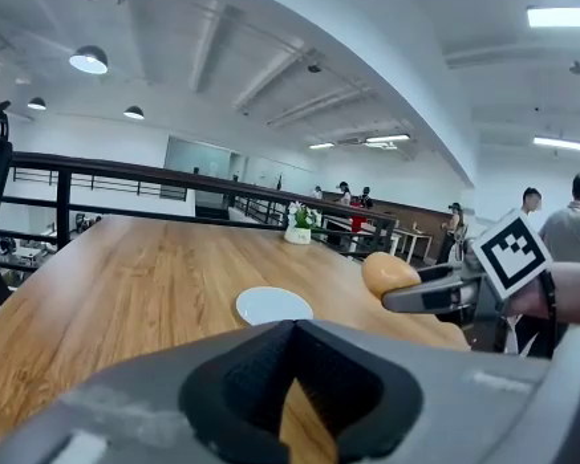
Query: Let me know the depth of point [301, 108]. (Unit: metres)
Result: ~4.42 metres
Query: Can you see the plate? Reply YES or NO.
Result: YES
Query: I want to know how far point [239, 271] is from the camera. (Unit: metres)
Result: ~0.53 metres
